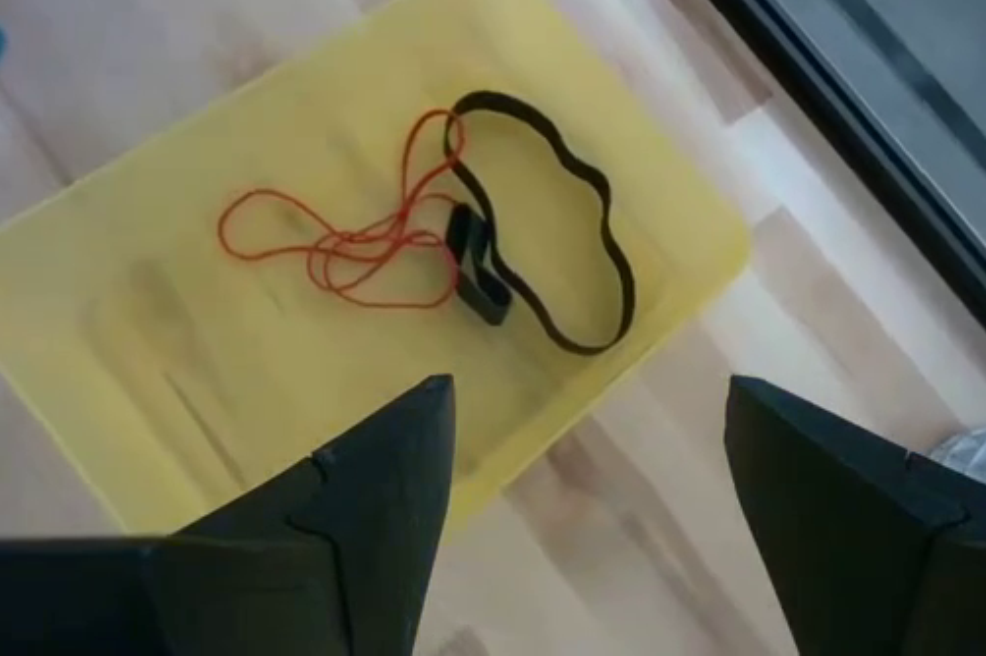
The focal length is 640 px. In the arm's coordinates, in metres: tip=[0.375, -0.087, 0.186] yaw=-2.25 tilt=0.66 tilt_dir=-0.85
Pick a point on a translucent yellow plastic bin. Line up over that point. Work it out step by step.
Translucent yellow plastic bin: pixel (189, 368)
Where the gripper would land: (512, 461)
Error right in the picture ≈ -0.145 m
Error up in the picture ≈ 0.037 m
Picture right, in the arm's axes = (cos(yaw), sin(yaw)) = (cos(-2.25), sin(-2.25)) = (-0.628, -0.778)
Picture up, in the arm's axes = (-sin(yaw), cos(yaw)) = (0.778, -0.628)
Move = error right × picture right + error up × picture up = -0.145 × (-0.628, -0.778) + 0.037 × (0.778, -0.628) = (0.120, 0.090) m
New position = tip + move = (0.375, -0.087) + (0.120, 0.090) = (0.495, 0.003) m
Length of the move = √(0.120² + 0.090²) = 0.150 m
Lined up already (within 0.02 m)? 0.150 ≥ 0.02, so no
